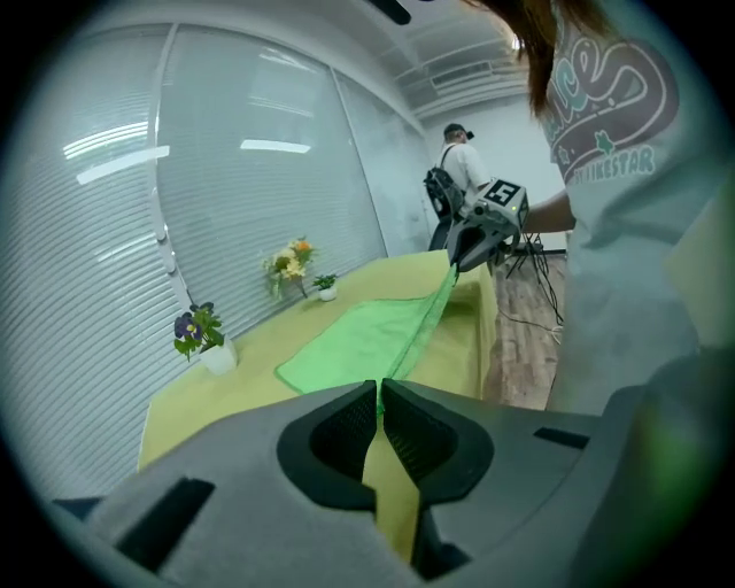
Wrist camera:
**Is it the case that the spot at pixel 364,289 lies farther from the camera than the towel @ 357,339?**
yes

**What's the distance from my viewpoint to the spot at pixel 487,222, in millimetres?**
266 millimetres

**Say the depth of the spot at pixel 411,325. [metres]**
0.294 metres

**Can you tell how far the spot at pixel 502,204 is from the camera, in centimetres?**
23.4 centimetres

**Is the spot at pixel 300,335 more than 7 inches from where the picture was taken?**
yes

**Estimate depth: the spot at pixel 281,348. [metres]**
0.339 metres

